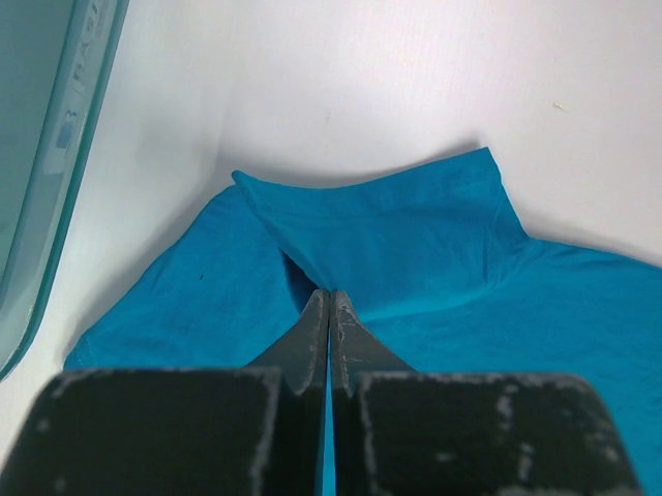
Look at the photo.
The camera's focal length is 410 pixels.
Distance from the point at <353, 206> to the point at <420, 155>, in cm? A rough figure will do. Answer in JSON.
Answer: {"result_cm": 5}
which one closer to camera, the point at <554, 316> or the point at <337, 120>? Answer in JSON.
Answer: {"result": "point at <337, 120>"}
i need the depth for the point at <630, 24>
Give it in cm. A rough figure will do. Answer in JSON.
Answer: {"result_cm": 25}
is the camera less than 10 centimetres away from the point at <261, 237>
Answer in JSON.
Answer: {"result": false}
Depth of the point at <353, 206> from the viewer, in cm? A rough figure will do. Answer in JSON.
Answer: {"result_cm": 24}
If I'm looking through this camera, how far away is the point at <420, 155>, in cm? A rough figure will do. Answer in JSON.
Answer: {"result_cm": 25}
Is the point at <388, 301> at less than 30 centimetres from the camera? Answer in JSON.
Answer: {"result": true}
